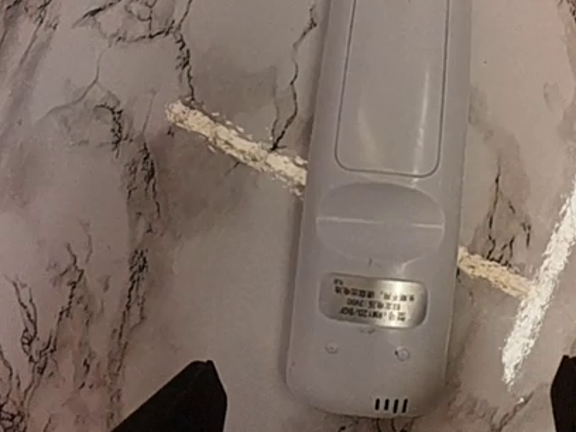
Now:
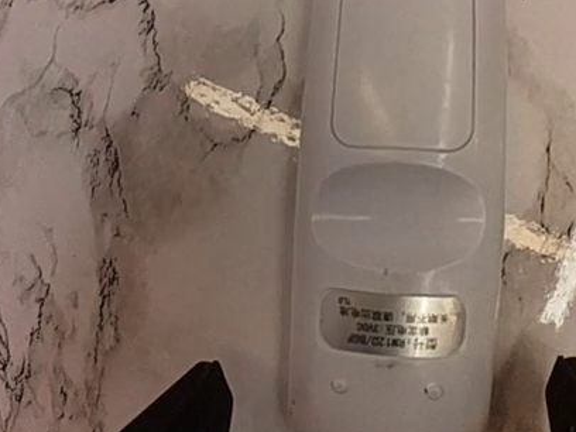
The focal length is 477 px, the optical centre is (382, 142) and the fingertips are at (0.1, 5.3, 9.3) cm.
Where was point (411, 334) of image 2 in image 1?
[387, 308]
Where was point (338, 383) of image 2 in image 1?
[330, 345]
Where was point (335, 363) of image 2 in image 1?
[329, 329]
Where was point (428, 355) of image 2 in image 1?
[399, 325]
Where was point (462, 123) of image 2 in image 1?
[430, 157]
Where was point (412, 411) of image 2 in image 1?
[386, 369]
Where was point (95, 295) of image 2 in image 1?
[125, 280]
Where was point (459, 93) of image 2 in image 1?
[430, 135]
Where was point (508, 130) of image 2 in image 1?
[466, 164]
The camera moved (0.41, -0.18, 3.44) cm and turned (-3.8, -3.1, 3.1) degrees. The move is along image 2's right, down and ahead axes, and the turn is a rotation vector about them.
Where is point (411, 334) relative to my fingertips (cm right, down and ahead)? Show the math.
In image 1: (387, 308)
Lens distortion: small
Corrected for the turn = (387, 308) rotated by (3.8, 3.1, -3.1) degrees = (420, 272)
Parallax in y = 272 − 334 = -62 px
Pixels from centre = 272 − 142 = 130 px
Depth = (focal length × move down − pixels from centre × move ahead) / parallax = (477 × (-0.18) − 130 × 3.44) / (-62) = (-85.86 − 447.2) / (-62) = -533.06 / (-62) = 8.6 cm
Right of the camera ≈ 0.6 cm
Down from the camera ≈ 3.7 cm
Offset = (right, down, depth) − fingertips = (0.6, 3.7, 8.6) − (0.1, 5.3, 9.3) = (0.5, -1.6, -0.7) cm
Between the fingers? maybe
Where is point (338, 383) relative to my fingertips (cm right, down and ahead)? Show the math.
In image 1: (330, 345)
Lens distortion: large, but it has little effect on this depth
Corrected for the turn = (330, 345) rotated by (3.8, 3.1, -3.1) degrees = (367, 310)
Parallax in y = 310 − 383 = -73 px
Pixels from centre = 310 − 142 = 168 px
Depth = (focal length × move down − pixels from centre × move ahead) / parallax = (477 × (-0.18) − 168 × 3.44) / (-73) = (-85.86 − 577.92) / (-73) = -663.78 / (-73) = 9.1 cm
Right of the camera ≈ -0.9 cm
Down from the camera ≈ 5.0 cm
Offset = (right, down, depth) − fingertips = (-0.9, 5.0, 9.1) − (0.1, 5.3, 9.3) = (-1.0, -0.3, -0.2) cm
Between the fingers? yes
